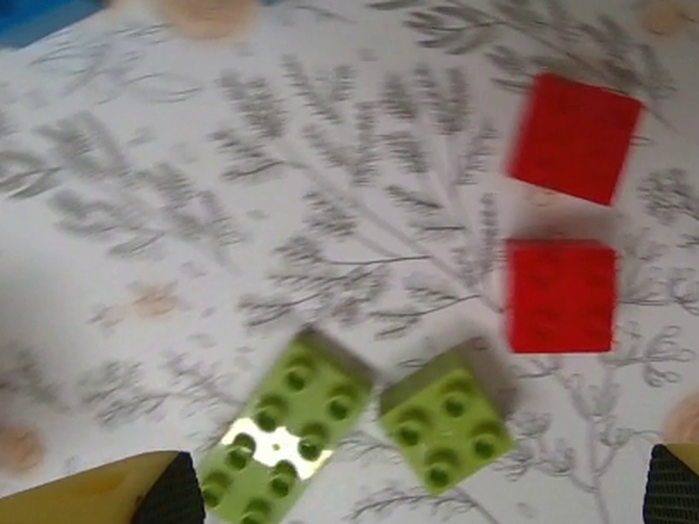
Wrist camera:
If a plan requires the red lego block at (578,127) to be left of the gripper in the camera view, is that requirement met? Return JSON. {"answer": "no"}
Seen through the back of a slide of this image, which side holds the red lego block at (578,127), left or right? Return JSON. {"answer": "left"}
